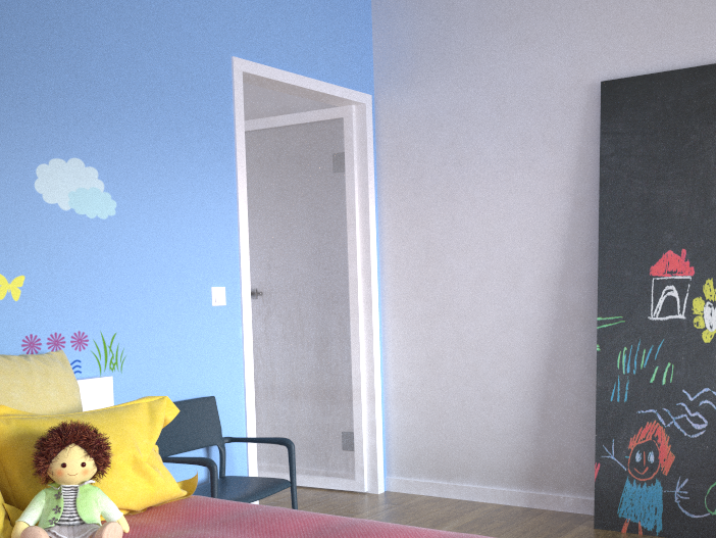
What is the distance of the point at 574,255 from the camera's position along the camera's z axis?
4217mm

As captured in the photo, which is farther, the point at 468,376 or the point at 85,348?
the point at 468,376

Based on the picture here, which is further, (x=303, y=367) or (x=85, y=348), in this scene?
(x=303, y=367)

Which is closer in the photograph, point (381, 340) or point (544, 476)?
point (544, 476)

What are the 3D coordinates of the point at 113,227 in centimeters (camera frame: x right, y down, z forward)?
(-92, -15, 350)

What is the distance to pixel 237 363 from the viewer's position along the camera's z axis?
13.1ft

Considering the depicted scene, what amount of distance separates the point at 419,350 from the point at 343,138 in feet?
3.95

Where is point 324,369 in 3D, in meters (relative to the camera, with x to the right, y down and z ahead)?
(-0.18, 0.55, 4.95)

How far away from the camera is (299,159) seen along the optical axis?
16.6 feet

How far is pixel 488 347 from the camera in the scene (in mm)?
4491

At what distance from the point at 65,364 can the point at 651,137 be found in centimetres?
259

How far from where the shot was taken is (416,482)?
15.5ft

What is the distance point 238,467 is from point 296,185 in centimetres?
173

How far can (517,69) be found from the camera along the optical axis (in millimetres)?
4404

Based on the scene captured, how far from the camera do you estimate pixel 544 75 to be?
4.32 metres

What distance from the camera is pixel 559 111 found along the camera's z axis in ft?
14.0

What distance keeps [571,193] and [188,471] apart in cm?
214

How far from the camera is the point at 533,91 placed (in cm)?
435

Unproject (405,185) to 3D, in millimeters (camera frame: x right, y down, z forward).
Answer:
(252, -439, 4789)

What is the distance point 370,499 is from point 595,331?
1476mm

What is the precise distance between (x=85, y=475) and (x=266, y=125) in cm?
310

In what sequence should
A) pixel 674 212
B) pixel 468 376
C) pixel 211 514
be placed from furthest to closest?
1. pixel 468 376
2. pixel 674 212
3. pixel 211 514

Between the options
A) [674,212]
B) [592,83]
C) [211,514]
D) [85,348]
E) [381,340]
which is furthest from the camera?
[381,340]
